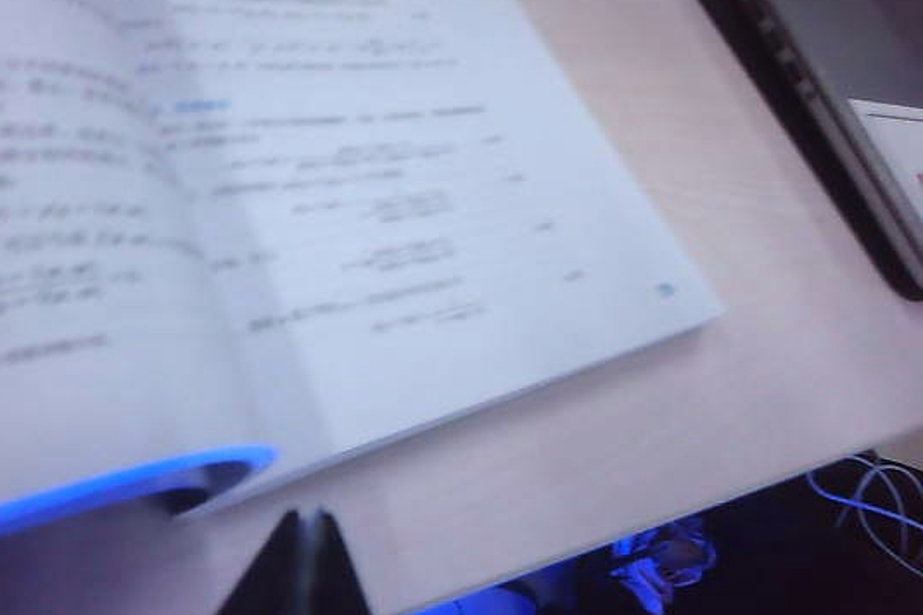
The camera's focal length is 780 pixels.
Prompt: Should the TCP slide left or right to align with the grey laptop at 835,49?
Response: Right.

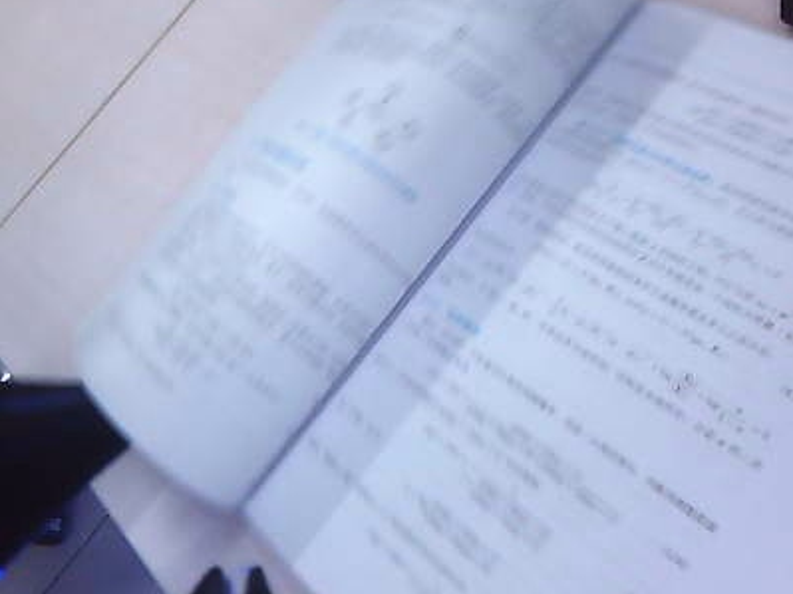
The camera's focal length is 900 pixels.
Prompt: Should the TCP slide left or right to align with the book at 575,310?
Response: Right.

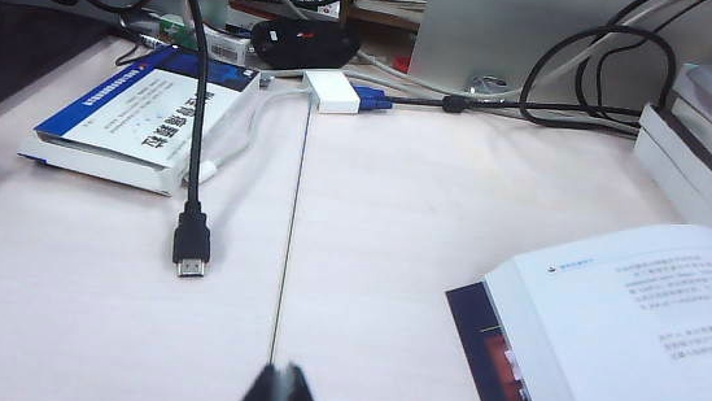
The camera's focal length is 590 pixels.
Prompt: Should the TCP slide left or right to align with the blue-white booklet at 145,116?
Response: Left.

